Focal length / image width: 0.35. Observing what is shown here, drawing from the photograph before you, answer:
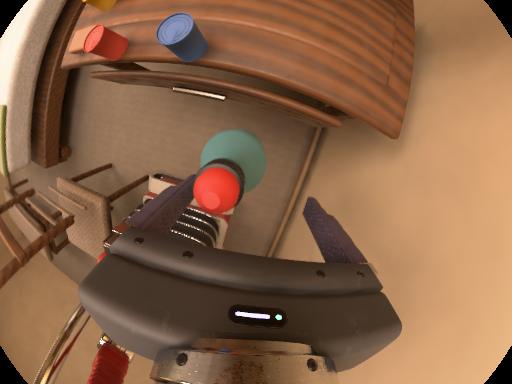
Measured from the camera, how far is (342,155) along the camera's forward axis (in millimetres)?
737

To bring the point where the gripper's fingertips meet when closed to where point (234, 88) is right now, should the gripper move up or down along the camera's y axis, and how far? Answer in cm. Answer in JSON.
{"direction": "up", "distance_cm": 21.9}

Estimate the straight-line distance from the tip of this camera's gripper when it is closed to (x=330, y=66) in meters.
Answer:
0.288

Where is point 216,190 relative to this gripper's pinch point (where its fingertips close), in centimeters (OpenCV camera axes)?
(-1.7, -0.5, -11.4)

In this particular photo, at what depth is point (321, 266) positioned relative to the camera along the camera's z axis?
0.251ft

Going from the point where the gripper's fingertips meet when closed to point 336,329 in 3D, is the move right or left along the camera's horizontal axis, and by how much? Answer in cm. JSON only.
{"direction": "right", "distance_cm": 3.1}

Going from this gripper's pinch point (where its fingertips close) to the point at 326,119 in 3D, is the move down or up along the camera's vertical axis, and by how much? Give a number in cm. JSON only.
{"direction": "up", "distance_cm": 16.3}

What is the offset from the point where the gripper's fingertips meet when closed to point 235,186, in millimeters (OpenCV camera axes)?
(-8, -7, -104)

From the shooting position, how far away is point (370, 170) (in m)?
0.523

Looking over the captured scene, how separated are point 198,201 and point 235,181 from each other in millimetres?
25

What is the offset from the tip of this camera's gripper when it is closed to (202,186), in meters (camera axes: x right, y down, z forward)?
(-0.026, -0.007, -0.112)

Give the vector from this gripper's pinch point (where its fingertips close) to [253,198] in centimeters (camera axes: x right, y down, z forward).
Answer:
(-1.3, 4.1, 102.5)

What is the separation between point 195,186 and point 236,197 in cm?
2.5

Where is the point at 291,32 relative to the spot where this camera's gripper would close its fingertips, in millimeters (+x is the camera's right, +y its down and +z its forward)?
(70, -299, 28)

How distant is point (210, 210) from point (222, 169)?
2.6cm

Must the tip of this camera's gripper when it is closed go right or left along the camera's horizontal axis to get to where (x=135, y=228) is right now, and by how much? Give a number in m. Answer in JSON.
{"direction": "left", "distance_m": 0.054}

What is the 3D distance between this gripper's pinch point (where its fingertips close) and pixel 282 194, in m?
1.033

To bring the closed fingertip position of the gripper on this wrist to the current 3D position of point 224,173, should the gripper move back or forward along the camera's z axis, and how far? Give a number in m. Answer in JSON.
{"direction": "back", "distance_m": 0.106}

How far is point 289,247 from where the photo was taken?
1.076 meters

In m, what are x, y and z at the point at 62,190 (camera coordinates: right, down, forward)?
(-1.148, -0.009, 0.619)
